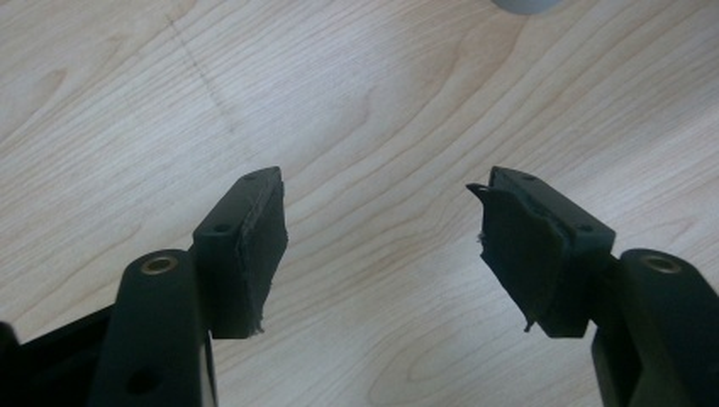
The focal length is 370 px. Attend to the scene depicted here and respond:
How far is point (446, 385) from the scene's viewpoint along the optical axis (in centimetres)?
17.3

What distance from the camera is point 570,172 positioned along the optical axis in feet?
0.584

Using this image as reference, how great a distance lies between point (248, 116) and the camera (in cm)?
18.8

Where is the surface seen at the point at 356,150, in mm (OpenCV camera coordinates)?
(-1, -27, 184)

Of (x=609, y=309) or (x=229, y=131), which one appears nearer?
(x=609, y=309)

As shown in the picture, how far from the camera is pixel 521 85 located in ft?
0.599

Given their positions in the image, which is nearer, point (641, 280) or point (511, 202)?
point (641, 280)

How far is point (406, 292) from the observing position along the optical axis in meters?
0.177

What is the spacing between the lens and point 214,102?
18.9 centimetres

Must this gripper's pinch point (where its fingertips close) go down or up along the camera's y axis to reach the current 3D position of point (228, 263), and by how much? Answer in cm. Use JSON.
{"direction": "down", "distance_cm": 1.7}

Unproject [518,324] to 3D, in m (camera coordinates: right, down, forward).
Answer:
(0.075, 0.057, 0.174)

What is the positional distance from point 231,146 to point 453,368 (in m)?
0.154

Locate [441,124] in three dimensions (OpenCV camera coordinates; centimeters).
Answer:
(4.1, -3.9, 18.3)

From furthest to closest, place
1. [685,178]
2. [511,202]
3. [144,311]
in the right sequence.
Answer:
1. [685,178]
2. [511,202]
3. [144,311]

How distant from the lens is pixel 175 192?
0.612 ft

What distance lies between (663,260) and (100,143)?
0.761 feet

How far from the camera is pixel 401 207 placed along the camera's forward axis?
0.592 ft

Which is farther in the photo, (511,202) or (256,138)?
(256,138)

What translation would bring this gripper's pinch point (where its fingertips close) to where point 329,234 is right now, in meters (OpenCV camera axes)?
(-0.019, 0.020, 0.073)

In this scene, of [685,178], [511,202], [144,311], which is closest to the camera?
[144,311]

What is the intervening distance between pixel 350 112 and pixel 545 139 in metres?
0.097

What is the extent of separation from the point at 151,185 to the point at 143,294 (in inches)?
5.56

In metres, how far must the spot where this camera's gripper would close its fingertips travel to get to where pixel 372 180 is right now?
0.075

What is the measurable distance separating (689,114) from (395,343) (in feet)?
0.592

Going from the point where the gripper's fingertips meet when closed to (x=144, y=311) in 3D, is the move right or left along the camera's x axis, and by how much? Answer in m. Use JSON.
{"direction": "left", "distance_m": 0.041}

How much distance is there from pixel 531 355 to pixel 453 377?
3.8cm

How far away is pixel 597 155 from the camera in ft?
0.585
